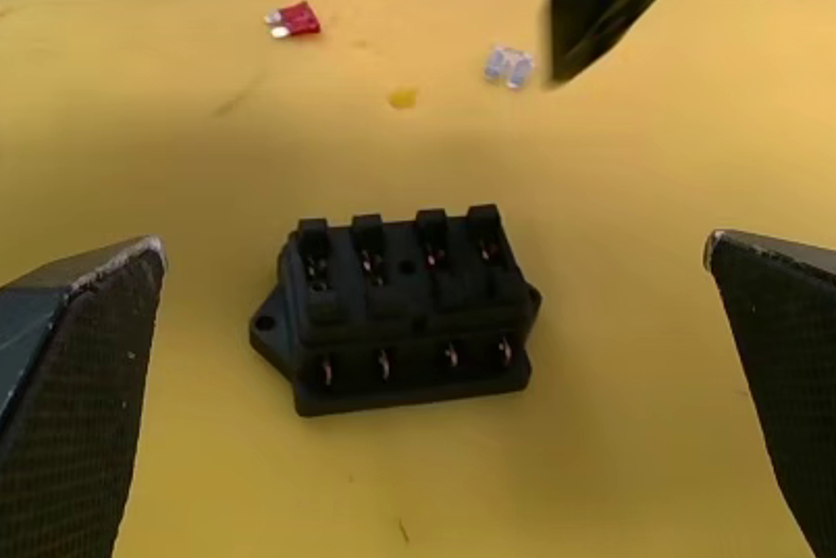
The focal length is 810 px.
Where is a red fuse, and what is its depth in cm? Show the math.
Pixel: (294, 21)
Edges: (267, 24), (316, 16)
Span in the image = sqrt((316 - 267)**2 + (24 - 16)**2) = 50 px
True span ~ 2.0 cm
Distance from the camera = focal length * true span / span in the image = 810 * 2.0 / 50 = 32.4 cm
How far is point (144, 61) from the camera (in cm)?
30.6
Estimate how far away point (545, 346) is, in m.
0.23
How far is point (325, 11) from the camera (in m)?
0.34
